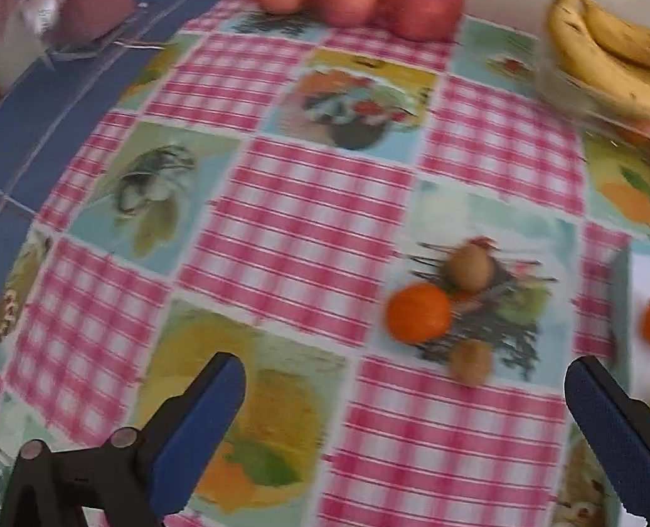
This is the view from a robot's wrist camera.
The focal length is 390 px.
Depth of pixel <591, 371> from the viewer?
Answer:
0.080 m
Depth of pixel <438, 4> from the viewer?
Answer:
0.276 m
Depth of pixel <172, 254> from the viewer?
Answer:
0.239 m
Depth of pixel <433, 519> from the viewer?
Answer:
0.163 m
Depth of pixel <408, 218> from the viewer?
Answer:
0.235 m
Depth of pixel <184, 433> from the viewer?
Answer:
0.076 m
